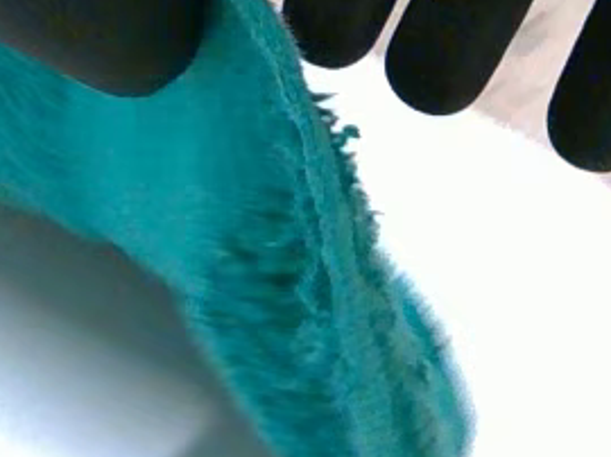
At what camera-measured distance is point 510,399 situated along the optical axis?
0.305 metres

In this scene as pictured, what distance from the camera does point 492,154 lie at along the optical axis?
1.722 feet

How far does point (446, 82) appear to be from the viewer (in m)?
0.128

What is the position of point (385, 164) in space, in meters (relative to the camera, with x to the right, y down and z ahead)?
(0.040, -0.033, 0.446)

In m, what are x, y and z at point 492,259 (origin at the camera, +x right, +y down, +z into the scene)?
(0.083, 0.013, 0.399)

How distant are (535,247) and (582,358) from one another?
0.092 metres

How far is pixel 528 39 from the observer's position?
0.586 metres

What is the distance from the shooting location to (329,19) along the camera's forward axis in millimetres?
127

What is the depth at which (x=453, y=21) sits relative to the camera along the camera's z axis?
12.5 centimetres

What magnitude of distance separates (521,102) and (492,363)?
318 mm

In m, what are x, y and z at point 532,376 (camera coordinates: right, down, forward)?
(0.082, 0.052, 0.324)

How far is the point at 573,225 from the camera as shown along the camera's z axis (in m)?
0.480

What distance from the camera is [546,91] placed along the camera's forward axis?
59.1cm

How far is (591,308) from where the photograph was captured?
1.289ft
